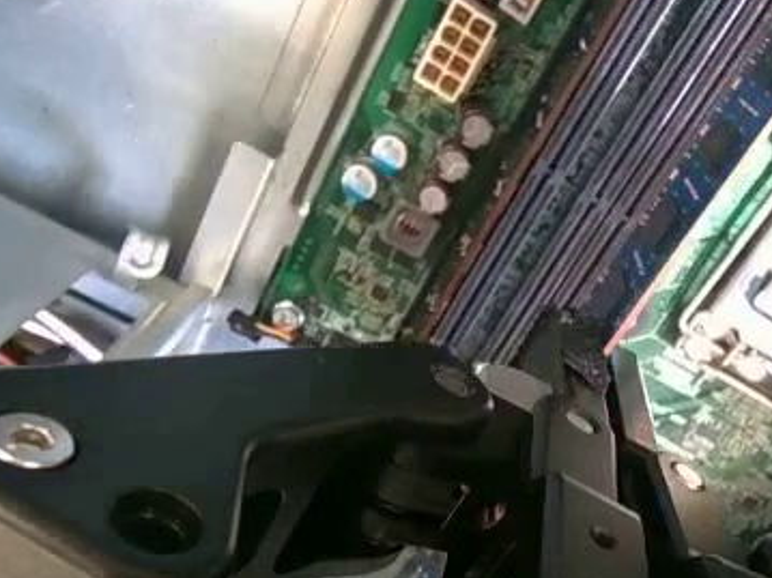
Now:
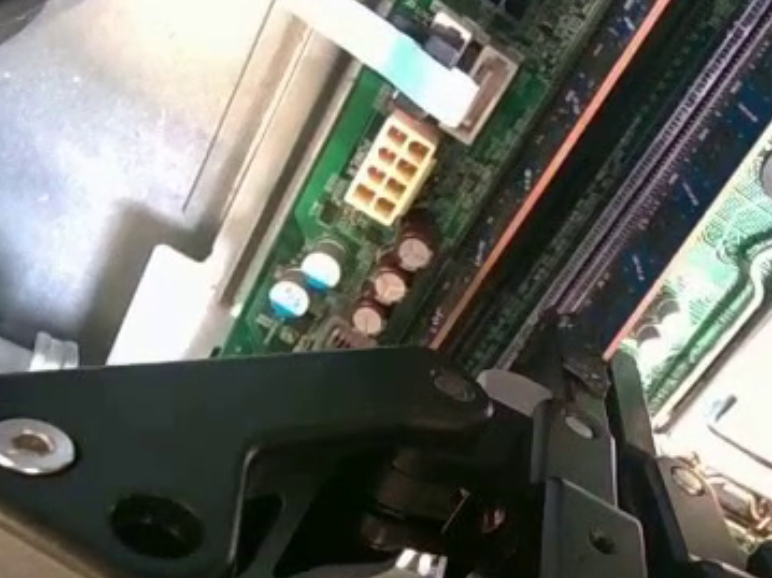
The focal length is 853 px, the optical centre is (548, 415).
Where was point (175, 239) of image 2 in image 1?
[251, 135]
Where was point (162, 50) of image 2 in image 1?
out of view
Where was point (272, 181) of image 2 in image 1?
[339, 79]
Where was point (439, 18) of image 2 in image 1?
out of view
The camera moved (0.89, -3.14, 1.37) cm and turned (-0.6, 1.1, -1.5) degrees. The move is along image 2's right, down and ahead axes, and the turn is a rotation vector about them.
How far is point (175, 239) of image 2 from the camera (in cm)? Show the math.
Match in image 1: (251, 135)
Lens distortion: small
Without the rotation = (251, 135) rotated by (0.6, -1.1, 1.5) degrees = (239, 115)
Parallax in y = 115 - 239 = -124 px
Pixels from centre = 115 - 415 = -300 px
Depth = (focal length × move down - pixels from centre × move ahead) / parallax = (853 × (-3.14) - (-300) × 1.37) / (-124) = (-2678.42 - (-411)) / (-124) = -2267.42 / (-124) = 18.3 cm
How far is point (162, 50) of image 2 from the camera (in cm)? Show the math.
Match in image 1: out of view, so can't triangulate
Depth by eye ≈ 17.1 cm
